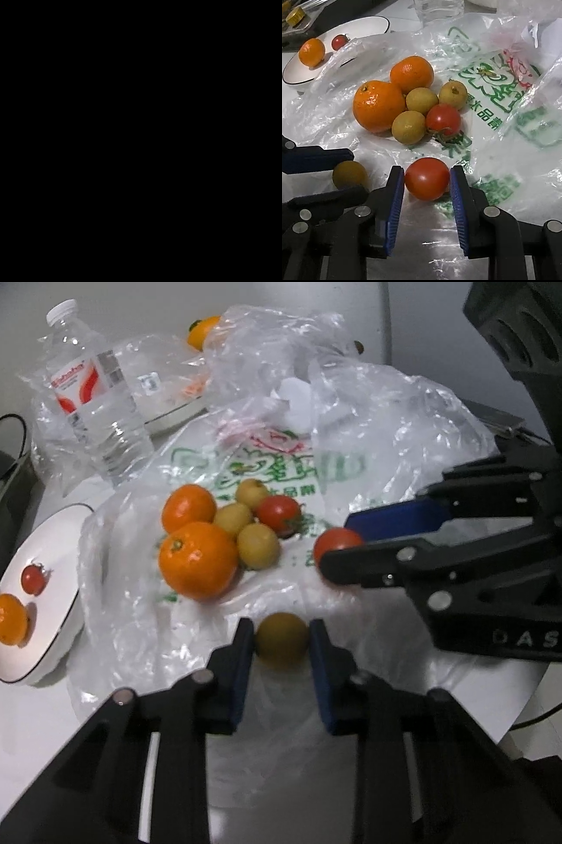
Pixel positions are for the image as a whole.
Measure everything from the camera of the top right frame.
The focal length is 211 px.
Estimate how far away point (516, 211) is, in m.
0.11
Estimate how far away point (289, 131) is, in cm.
17.4
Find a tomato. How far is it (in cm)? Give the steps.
Location: (427, 178)
Opposite edges: (427, 157), (427, 201)
Apparent span = 201 - 157 = 44 px
Real span ≈ 2.6 cm
Depth = focal length * real span / apparent span = 211 * 2.6 / 44 = 12.5 cm
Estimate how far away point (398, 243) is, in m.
0.11
